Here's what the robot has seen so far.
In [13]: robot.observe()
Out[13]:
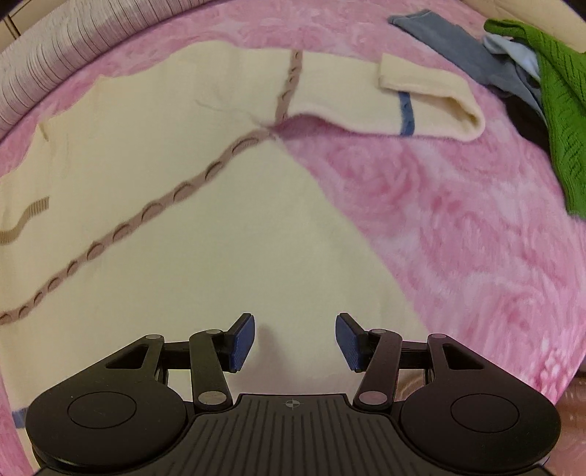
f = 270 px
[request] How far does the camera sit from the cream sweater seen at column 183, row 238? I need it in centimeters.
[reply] 20.0 cm
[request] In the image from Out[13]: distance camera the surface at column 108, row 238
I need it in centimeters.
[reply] 19.8 cm
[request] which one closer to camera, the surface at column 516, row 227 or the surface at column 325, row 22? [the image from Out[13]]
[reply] The surface at column 516, row 227
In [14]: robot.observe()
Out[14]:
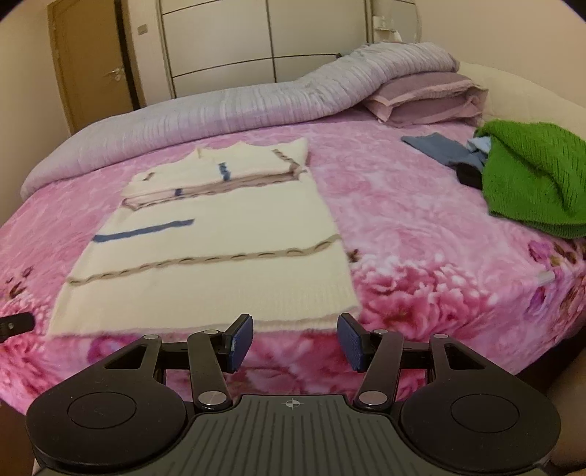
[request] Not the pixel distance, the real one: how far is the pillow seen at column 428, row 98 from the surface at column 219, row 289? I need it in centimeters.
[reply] 89.8 cm
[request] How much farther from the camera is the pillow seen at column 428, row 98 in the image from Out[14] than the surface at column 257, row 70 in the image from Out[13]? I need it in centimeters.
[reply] 45.7 cm
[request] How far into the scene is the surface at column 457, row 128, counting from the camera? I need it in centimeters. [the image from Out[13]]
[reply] 23.6 cm
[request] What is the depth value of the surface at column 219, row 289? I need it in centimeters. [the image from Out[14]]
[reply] 30.6 cm
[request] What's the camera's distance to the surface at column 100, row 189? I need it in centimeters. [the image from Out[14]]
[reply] 65.4 cm
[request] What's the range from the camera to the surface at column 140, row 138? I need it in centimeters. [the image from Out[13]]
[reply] 23.5 cm
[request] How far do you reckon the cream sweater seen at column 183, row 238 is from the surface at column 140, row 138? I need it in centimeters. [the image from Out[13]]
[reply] 13.4 cm
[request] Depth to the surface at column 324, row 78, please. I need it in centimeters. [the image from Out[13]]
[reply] 25.6 cm
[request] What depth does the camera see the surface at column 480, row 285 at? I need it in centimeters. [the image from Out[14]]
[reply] 27.2 cm
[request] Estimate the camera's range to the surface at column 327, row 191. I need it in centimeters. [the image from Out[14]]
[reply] 47.5 cm
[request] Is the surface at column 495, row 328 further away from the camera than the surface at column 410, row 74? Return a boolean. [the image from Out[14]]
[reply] False
